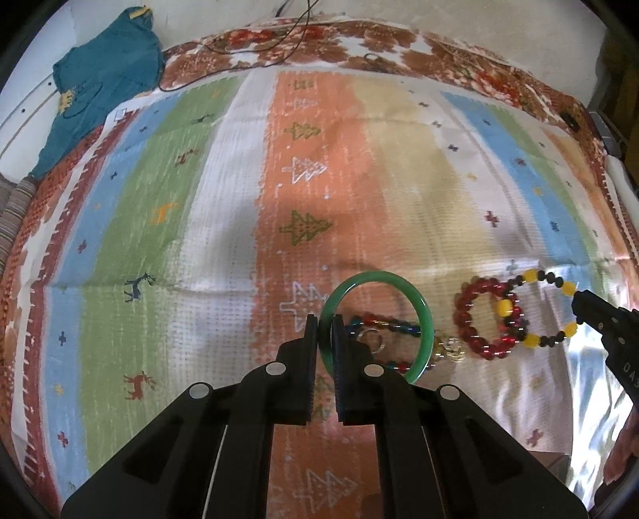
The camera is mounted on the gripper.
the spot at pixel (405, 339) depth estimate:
167mm.
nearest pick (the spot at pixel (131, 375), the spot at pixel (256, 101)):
The spot at pixel (131, 375).
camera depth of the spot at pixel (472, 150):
268mm.
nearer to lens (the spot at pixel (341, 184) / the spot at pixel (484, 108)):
The spot at pixel (341, 184).
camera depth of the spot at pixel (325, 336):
119mm.
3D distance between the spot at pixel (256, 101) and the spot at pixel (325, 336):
335mm.
